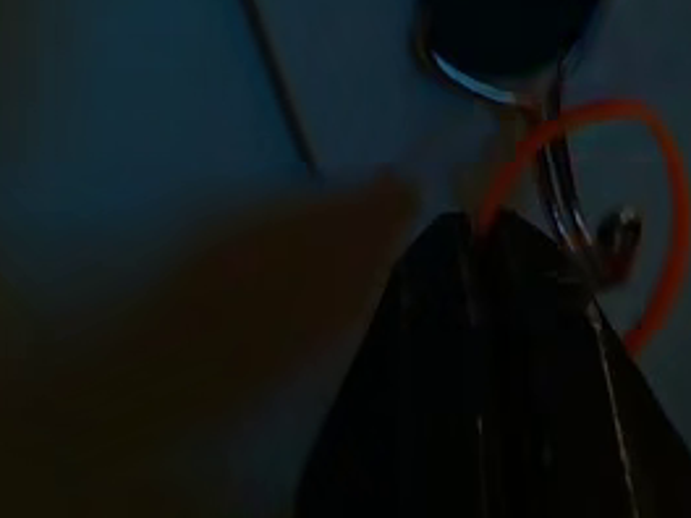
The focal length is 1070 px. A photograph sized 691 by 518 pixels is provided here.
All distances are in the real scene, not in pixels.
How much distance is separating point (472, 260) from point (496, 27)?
2.8 centimetres

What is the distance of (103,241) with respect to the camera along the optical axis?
11.6cm

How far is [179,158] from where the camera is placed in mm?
113

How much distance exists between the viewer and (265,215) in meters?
0.120

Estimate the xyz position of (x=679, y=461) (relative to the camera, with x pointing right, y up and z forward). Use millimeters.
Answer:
(24, -15, 79)

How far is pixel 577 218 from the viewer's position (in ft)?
0.439

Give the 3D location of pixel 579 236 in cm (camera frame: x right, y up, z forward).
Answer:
(3.0, 0.3, 13.5)

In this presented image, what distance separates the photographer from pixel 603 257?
140 millimetres

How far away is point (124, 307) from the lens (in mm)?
121

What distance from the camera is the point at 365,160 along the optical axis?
0.392 ft

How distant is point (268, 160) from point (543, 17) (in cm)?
3.3

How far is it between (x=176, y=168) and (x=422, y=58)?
29 millimetres

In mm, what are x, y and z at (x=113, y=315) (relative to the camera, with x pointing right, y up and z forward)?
(-25, -6, 121)

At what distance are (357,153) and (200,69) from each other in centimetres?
2.1

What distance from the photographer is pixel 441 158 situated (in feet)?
0.401

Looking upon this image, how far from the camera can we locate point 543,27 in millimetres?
113
